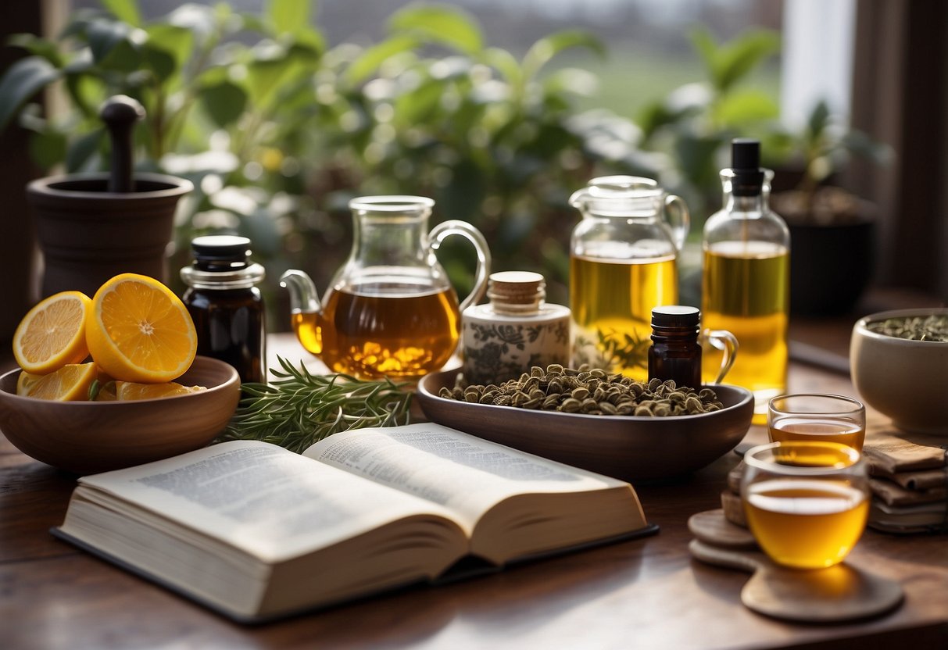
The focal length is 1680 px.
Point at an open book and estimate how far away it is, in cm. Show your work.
Pixel: (338, 515)
Edge pixels: (58, 533), (636, 500)
Apparent size = √((636 - 58)² + (533 - 500)²) = 579 px
Real size ≈ 29.7 cm
Distance from the camera = focal length · real size / apparent size = 1680 · 29.7 / 579 = 86.2 cm
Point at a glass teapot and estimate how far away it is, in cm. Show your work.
Pixel: (388, 293)
Edge pixels: (329, 366), (446, 221)
Apparent size = √((446 - 329)² + (366 - 221)²) = 186 px
Real size ≈ 12.5 cm
Distance from the camera = focal length · real size / apparent size = 1680 · 12.5 / 186 = 112.9 cm
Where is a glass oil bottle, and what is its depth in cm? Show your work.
Pixel: (747, 279)
Edge pixels: (742, 139), (756, 421)
Apparent size = √((756 - 742)² + (421 - 139)²) = 282 px
Real size ≈ 18.6 cm
Distance from the camera = focal length · real size / apparent size = 1680 · 18.6 / 282 = 110.8 cm
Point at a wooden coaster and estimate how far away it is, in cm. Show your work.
Pixel: (791, 583)
Edge pixels: (692, 540), (889, 610)
Apparent size = √((889 - 692)² + (610 - 540)²) = 209 px
Real size ≈ 10.3 cm
Distance from the camera = focal length · real size / apparent size = 1680 · 10.3 / 209 = 82.8 cm
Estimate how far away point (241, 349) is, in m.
1.075
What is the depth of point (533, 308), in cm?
108.3
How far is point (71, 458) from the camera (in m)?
0.948
